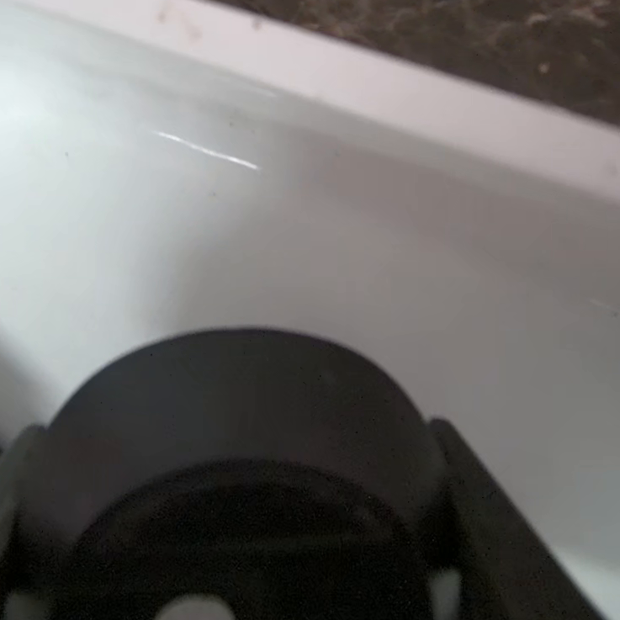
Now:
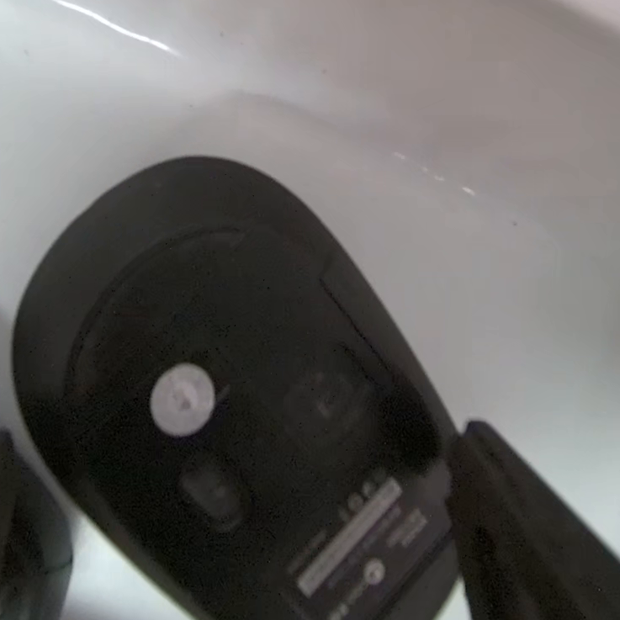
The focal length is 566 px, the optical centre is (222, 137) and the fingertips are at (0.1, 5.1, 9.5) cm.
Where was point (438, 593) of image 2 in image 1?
out of view
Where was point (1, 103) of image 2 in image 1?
[50, 203]
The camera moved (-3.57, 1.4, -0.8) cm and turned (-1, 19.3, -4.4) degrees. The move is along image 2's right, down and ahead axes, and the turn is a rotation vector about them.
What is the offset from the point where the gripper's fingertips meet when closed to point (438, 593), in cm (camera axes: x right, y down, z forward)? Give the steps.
Same point in image 1: out of view, so can't triangulate
Depth by eye: about 9.4 cm
Right of the camera: about 3.6 cm
Down from the camera: about 7.1 cm
From the fingertips = (right, down, depth) - fingertips = (3.6, 7.1, 9.4) - (0.1, 5.1, 9.5) = (3.5, 2.0, -0.1) cm
Between the fingers? maybe
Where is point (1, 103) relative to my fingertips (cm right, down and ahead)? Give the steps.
Same point in image 1: (50, 203)
Lens distortion: small
Corrected for the turn = (50, 203) rotated by (1, -19.3, 4.4) degrees = (-197, 180)
Disparity in x = -197 - 1 = -198 px
Pixels from centre = -197 - 222 = -419 px
Depth = (focal length * move right - pixels from centre * move ahead) / disparity = (566 * (-3.57) - (-419) * (-0.8)) / (-198) = (-2020.62 - 335.2) / (-198) = -2355.82 / (-198) = 11.9 cm
Right of the camera = (x - centre x) * depth / focal length = (1 - 222) * 11.9 / 566 = -4.6 cm
Down from the camera = (y - centre y) * depth / focal length = (103 - 137) * 11.9 / 566 = -0.7 cm
From the fingertips = (right, down, depth) - fingertips = (-4.6, -0.7, 11.9) - (0.1, 5.1, 9.5) = (-4.7, -5.8, 2.4) cm
Between the fingers? no
